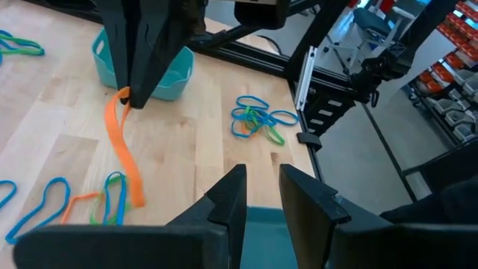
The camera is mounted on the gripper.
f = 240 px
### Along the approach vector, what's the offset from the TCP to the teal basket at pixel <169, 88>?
About 12.2 in, forward only.

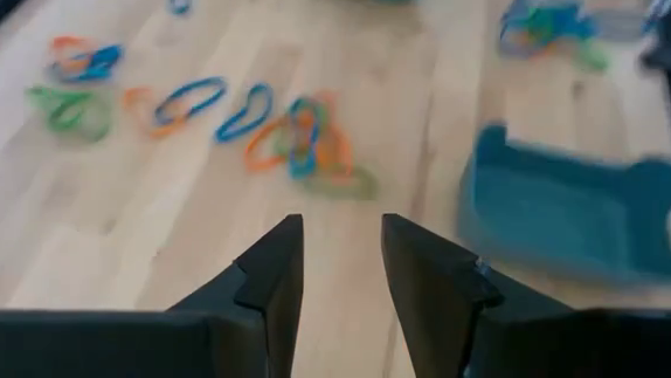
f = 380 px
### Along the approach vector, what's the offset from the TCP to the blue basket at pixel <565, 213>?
About 7.5 in, forward only.

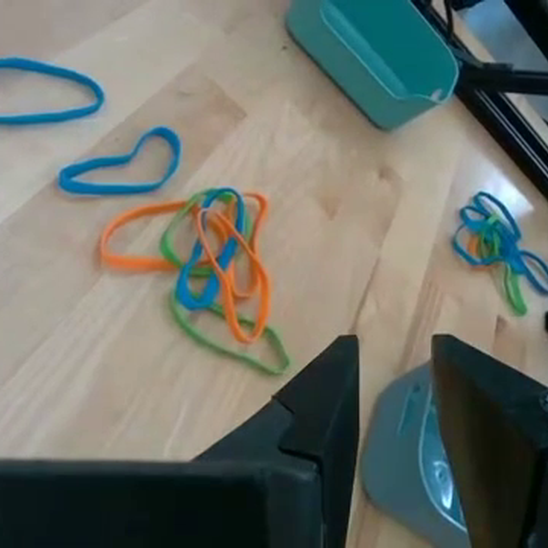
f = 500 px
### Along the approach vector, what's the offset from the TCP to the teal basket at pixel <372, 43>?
About 17.0 in, forward only.

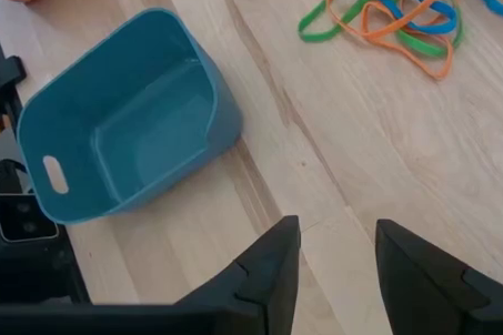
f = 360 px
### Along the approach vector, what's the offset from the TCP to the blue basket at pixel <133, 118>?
About 8.1 in, forward only.

